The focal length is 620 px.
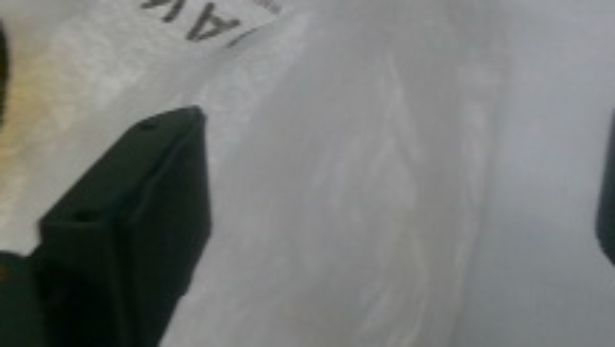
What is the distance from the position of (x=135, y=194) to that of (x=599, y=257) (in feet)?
0.36

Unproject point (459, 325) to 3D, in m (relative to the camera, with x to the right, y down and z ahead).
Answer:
(0.034, 0.034, 0.138)

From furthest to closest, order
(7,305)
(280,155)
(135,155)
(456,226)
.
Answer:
(280,155), (456,226), (135,155), (7,305)

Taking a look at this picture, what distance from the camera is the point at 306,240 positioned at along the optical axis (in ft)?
0.52

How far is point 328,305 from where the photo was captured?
0.15 metres

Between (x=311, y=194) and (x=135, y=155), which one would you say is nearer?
(x=135, y=155)

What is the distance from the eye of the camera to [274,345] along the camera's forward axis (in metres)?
0.14

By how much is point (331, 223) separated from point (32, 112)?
104 millimetres

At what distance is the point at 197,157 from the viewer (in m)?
0.10

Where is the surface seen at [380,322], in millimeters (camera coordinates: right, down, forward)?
(17, 34, 142)

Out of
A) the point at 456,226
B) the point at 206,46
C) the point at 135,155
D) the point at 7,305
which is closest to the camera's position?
the point at 7,305

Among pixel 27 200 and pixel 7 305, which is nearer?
pixel 7 305

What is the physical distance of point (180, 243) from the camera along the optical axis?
9.2 centimetres

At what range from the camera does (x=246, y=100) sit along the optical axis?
18.1 cm

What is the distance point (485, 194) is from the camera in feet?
0.50

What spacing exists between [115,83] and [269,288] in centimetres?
8.7

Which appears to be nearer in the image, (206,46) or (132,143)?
(132,143)

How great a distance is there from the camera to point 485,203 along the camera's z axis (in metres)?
0.15

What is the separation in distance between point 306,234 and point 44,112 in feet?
0.32

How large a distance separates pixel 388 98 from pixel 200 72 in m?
0.06

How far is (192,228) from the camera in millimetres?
97

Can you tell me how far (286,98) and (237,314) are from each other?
0.06 m

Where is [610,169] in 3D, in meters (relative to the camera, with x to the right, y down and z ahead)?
(0.049, -0.001, 0.096)
